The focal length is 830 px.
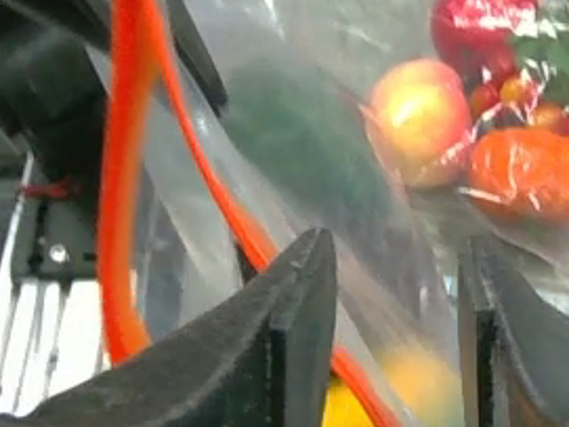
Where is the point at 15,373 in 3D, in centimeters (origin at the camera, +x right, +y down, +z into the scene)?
(-15.6, 9.3, 53.1)

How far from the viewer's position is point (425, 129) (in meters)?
0.50

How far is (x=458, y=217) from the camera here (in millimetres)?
515

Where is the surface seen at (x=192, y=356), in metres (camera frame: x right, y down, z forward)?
(-0.009, 0.015, 0.089)

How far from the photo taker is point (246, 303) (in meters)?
0.11

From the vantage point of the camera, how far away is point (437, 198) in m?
0.52

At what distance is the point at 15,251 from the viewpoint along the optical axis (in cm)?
56.6

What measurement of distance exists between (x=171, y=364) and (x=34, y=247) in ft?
1.64

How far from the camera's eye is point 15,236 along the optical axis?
1.874ft

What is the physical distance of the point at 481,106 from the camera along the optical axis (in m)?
0.50

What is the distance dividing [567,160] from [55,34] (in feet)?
0.99

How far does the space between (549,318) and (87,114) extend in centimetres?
46.3

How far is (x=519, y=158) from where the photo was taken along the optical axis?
0.47 metres

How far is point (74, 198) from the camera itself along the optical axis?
0.58 meters

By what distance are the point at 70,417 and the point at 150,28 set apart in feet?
0.39

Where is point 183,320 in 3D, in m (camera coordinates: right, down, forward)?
(-0.060, 0.065, 0.532)

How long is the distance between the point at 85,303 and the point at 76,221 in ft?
0.19
